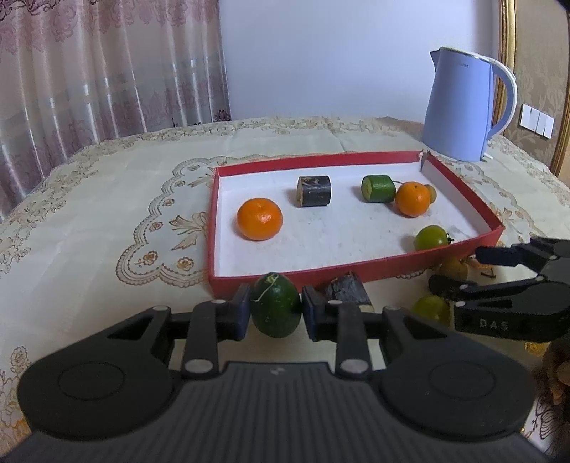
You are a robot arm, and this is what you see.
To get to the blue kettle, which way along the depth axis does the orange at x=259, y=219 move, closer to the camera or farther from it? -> farther
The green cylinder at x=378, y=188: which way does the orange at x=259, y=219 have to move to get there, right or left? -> right
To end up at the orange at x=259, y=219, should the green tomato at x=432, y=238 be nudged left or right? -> left
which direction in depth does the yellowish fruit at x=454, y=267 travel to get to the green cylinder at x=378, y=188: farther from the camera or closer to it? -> farther
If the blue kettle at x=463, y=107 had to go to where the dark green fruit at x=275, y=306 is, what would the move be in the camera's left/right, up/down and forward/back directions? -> left: 361 millimeters, down: 269 millimeters and back: 253 millimeters
